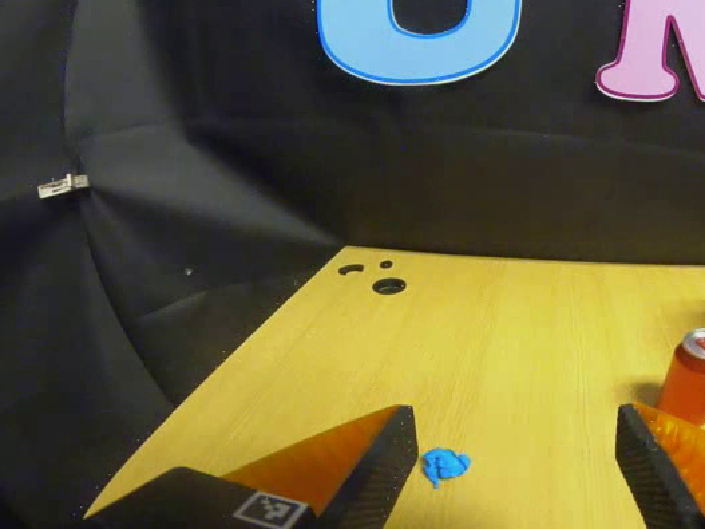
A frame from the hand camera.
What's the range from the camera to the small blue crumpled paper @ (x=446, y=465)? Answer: 328mm
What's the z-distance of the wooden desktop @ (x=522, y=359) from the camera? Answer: 465mm
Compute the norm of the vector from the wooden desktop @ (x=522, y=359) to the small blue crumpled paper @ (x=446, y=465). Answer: 199mm
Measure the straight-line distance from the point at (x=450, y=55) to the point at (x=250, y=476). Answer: 569mm
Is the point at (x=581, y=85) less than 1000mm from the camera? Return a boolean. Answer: True
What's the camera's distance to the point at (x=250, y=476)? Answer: 111mm
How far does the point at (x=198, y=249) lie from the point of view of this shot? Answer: 803mm
